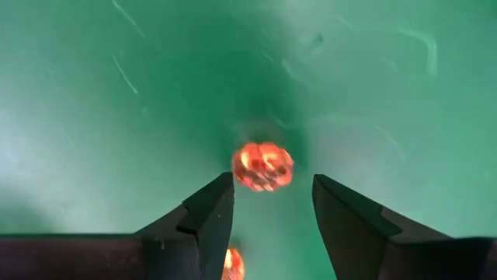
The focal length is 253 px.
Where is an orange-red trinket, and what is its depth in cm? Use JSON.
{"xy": [264, 165], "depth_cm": 10.6}
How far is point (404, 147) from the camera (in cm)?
11.6
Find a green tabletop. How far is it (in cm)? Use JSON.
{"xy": [116, 101], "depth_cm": 9.8}
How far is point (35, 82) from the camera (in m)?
0.093
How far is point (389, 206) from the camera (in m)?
0.132
